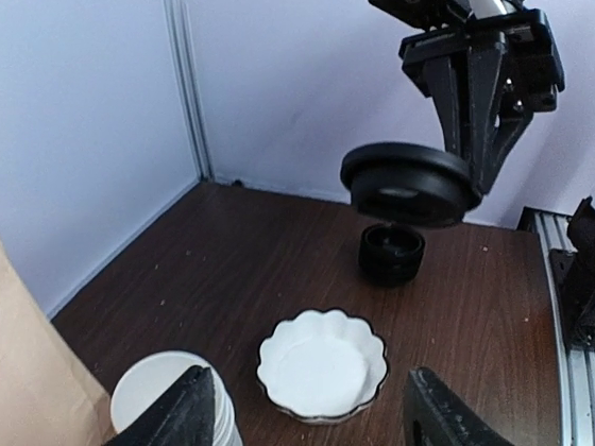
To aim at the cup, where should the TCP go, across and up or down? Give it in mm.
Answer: left 128 mm, then down 138 mm
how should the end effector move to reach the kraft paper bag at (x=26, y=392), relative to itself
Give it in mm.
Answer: left 215 mm, then down 123 mm, then forward 46 mm
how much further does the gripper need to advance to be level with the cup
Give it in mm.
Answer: about 91 mm
